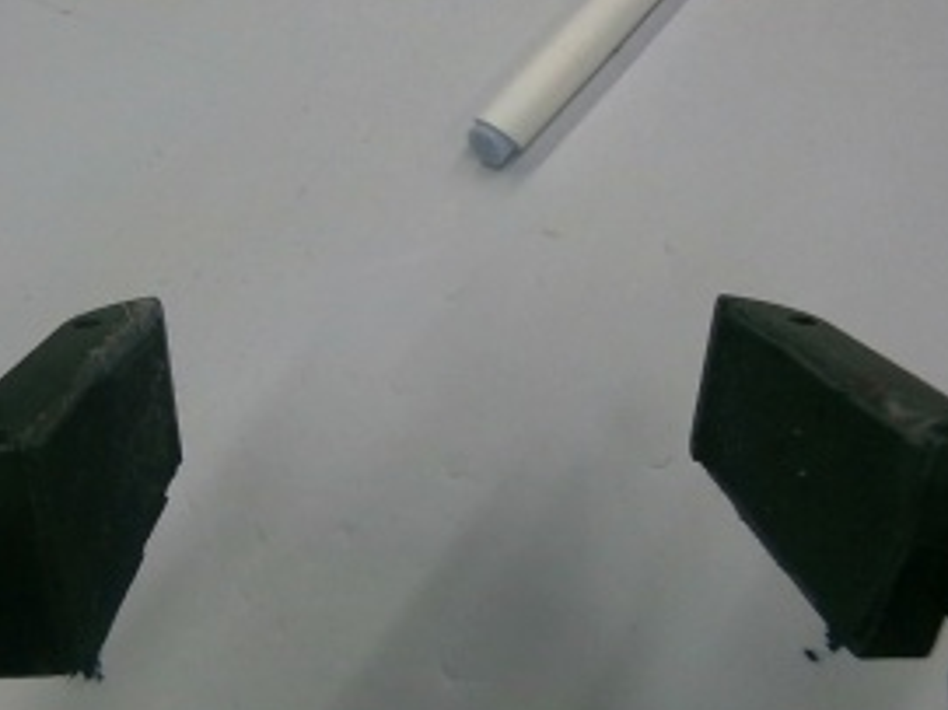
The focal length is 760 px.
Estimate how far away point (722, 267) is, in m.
0.153
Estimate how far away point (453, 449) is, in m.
0.149
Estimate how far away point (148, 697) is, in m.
0.140
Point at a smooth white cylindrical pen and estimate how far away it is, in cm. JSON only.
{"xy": [603, 22], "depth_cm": 18.0}
